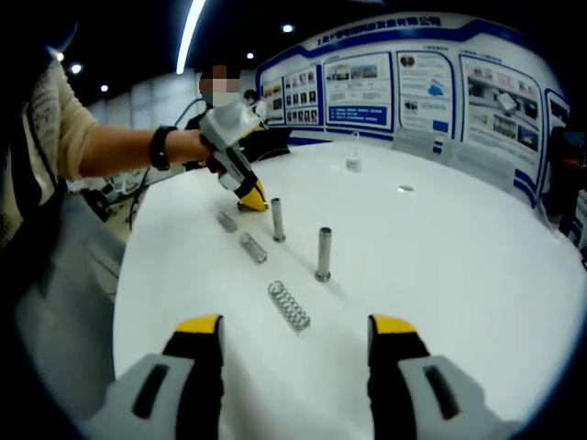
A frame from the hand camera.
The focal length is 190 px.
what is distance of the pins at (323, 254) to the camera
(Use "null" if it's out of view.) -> The camera is 0.177 metres from the pins at (323, 254).
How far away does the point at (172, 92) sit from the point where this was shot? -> About 2.642 metres from the camera.
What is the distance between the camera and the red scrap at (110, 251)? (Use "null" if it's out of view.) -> null
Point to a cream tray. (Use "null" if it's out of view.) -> null
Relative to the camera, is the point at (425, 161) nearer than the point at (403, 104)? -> yes
